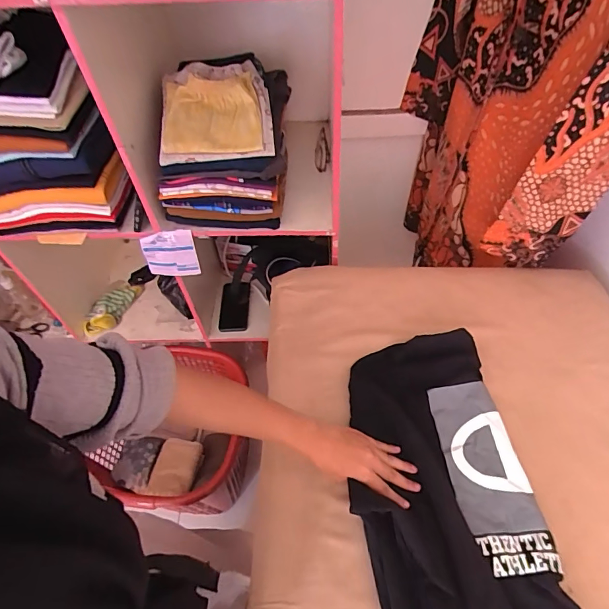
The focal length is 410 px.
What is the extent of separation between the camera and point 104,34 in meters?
0.694

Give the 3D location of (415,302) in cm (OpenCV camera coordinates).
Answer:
(19.8, -0.4, 73.1)

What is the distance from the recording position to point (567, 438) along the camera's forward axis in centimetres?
58.6

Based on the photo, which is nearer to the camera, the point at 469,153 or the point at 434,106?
the point at 469,153

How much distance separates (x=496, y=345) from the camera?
671mm

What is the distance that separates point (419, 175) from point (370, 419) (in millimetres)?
759

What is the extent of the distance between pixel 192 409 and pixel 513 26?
74.1cm

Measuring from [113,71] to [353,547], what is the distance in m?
0.864

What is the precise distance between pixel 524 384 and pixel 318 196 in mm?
519

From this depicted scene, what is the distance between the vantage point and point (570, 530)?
515 mm

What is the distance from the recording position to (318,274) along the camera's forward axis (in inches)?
31.11

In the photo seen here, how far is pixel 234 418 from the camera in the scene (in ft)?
1.550

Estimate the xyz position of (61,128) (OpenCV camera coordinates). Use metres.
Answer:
(-0.376, -0.272, 0.633)

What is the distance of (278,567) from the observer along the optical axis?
1.698 feet

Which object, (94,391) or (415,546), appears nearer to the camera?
(94,391)

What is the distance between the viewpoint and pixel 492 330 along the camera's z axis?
2.245 ft

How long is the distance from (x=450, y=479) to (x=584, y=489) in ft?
0.578

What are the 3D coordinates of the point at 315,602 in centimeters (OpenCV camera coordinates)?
(1.3, 35.1, 48.2)

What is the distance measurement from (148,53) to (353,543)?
0.868 metres

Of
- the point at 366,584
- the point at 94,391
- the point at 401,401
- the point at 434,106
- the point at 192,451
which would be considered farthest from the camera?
the point at 192,451

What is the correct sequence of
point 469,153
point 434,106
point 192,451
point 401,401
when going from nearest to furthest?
point 401,401 < point 469,153 < point 434,106 < point 192,451

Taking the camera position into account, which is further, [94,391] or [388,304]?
[388,304]

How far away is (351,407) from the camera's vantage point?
599 millimetres
